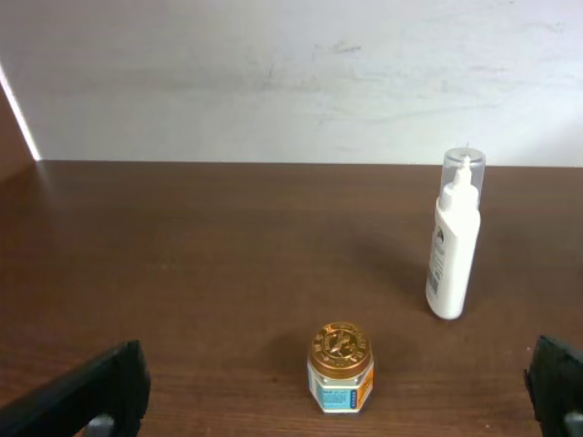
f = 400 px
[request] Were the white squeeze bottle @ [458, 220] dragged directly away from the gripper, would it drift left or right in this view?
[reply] Right.
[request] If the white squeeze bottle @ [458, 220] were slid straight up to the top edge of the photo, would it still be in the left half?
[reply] No.
